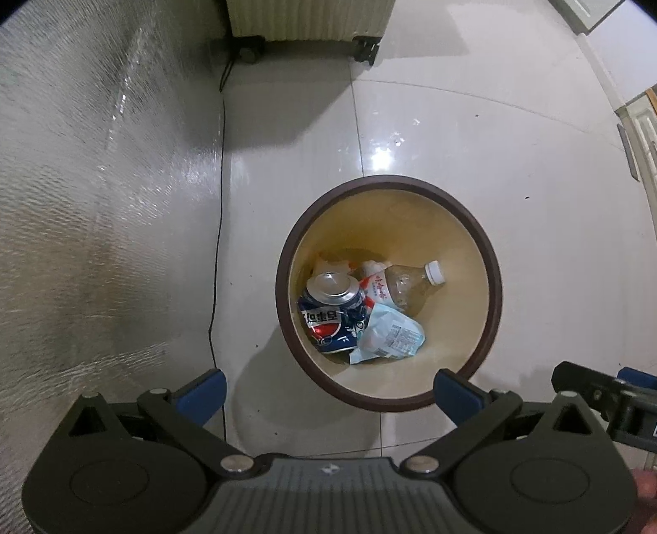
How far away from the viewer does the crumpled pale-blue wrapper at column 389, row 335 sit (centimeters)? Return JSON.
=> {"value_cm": 41.4}
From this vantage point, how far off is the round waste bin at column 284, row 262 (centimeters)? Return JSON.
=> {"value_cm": 30.0}
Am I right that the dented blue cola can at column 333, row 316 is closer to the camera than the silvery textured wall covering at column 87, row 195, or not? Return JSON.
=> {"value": false}
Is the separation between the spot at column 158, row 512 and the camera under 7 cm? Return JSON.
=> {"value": true}
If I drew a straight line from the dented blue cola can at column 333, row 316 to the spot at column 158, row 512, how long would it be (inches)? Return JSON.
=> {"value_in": 14.3}
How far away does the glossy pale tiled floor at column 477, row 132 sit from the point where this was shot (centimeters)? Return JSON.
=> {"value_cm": 64.3}
